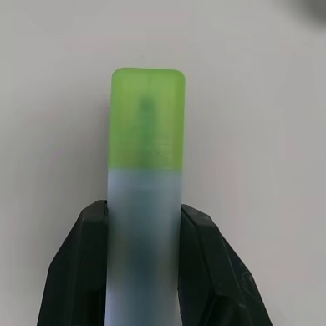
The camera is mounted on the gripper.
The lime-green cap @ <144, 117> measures 24 millimeters across.
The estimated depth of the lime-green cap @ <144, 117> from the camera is 107 millimeters.
